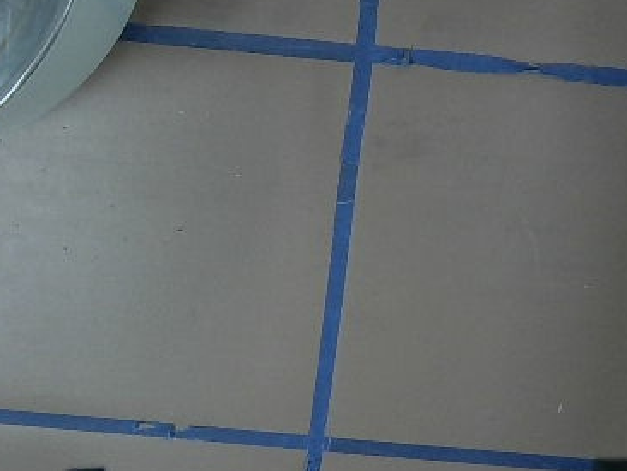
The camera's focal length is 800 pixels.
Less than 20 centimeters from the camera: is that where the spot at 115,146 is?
No.
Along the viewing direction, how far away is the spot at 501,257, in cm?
46.3 centimeters.
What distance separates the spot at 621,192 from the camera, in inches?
17.9 inches.
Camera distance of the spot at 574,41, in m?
0.428 meters.
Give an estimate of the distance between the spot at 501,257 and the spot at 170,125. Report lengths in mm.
202 millimeters.
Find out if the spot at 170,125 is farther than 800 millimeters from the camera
No.
